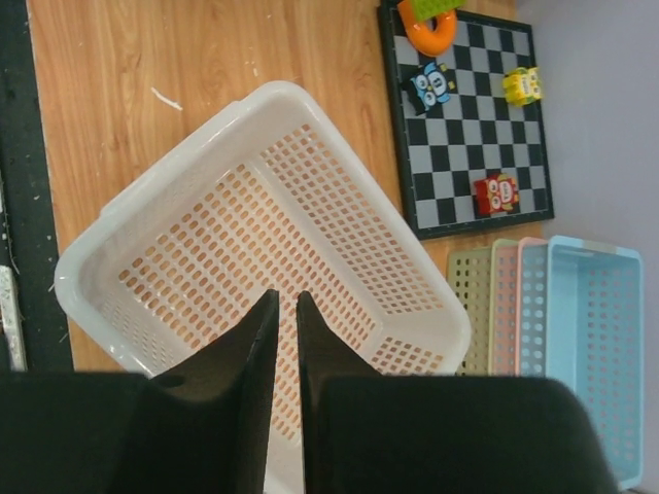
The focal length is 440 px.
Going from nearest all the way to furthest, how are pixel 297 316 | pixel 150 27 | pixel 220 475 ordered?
1. pixel 220 475
2. pixel 297 316
3. pixel 150 27

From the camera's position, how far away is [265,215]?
0.480 meters

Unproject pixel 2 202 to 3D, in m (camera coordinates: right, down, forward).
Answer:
(-0.273, -0.037, 0.352)

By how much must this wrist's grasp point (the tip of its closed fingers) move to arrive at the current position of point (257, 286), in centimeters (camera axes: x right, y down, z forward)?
(-6.3, 2.4, 32.4)

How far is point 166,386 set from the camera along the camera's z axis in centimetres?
7.3

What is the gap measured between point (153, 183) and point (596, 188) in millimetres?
647

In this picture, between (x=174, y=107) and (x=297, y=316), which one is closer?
(x=297, y=316)

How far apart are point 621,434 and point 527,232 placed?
308 millimetres

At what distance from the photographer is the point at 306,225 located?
50.6 centimetres

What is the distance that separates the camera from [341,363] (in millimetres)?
87

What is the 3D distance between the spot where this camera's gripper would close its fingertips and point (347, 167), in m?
0.285

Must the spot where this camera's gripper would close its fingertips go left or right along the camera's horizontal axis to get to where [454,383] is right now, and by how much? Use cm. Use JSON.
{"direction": "right", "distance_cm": 2.4}

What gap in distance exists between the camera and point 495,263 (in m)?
0.556

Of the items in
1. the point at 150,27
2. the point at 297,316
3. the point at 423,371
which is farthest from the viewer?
the point at 423,371

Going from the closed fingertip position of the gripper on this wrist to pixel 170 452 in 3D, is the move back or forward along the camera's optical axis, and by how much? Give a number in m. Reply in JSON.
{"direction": "back", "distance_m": 0.100}

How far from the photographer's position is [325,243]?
1.678 ft

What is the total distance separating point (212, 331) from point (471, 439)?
437 mm

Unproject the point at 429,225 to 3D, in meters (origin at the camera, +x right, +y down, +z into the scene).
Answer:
(0.130, -0.028, 0.586)

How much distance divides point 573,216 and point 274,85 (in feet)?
1.837

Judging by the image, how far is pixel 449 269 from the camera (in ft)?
2.043

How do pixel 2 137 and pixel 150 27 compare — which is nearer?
pixel 2 137

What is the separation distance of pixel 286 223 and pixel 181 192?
140mm

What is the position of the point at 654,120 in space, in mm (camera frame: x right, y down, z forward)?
(436, -170, 614)

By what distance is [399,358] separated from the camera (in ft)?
1.692

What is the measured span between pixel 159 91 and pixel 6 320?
0.247m

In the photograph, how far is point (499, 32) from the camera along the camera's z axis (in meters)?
0.683

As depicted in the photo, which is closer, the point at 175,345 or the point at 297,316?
the point at 297,316
